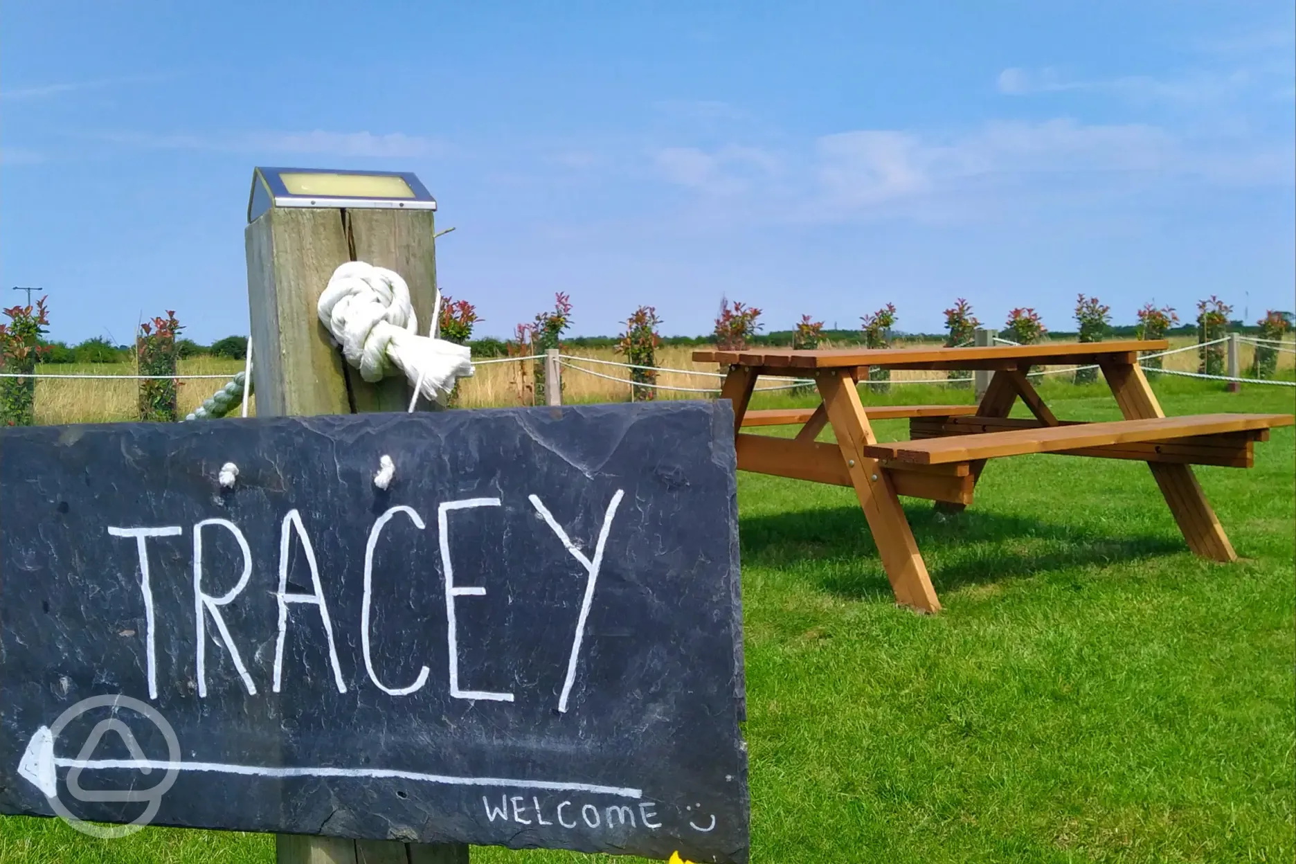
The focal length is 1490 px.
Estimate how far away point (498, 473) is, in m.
1.871
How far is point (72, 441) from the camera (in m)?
1.953
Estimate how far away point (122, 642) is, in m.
1.948
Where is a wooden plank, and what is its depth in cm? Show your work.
Pixel: (939, 355)
Edge pixels: (694, 359), (1168, 343)
Size in pixels = sqrt((1168 - 694)**2 + (359 - 343)**2) = 474 px
True size ~ 142.7 cm
Distance from the camera = focal length * true size / size in pixels = 1490 * 142.7 / 474 = 448.6 cm
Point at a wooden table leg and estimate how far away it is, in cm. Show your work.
Pixel: (876, 493)
Edge pixels: (827, 372), (923, 610)
Size in pixels = sqrt((923 - 827)**2 + (610 - 372)**2) = 257 px
True size ~ 71.1 cm
Distance from the camera = focal length * true size / size in pixels = 1490 * 71.1 / 257 = 412.2 cm
